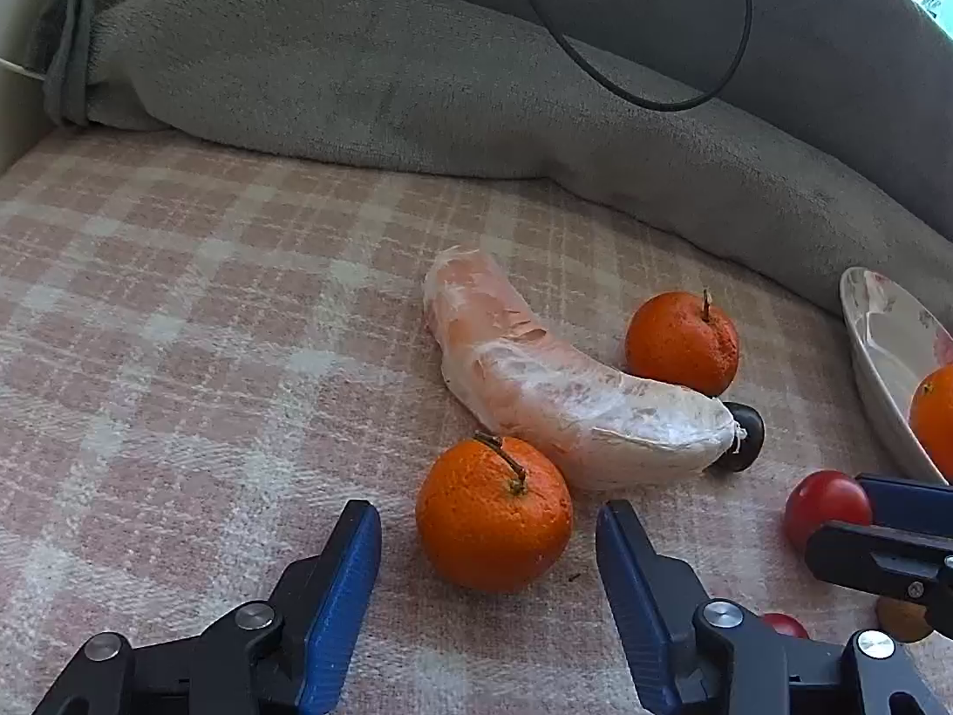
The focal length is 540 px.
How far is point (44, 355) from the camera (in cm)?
11.8
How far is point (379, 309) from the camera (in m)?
0.17
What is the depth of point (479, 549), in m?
0.11
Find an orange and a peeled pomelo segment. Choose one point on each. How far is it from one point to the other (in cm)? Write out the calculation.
Orange: at (492, 501), depth ≈ 11.0 cm
Peeled pomelo segment: at (609, 426), depth ≈ 12.9 cm
Offset in the image plane ≈ 3.2 cm
Depth offset = 12.9 - 11.0 = 1.9 cm
Total distance = sqrt(offset in the image plane^2 + depth offset^2) = sqrt(3.2^2 + 1.9^2) = 3.7 cm
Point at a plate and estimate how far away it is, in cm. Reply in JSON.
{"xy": [899, 340], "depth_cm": 26.8}
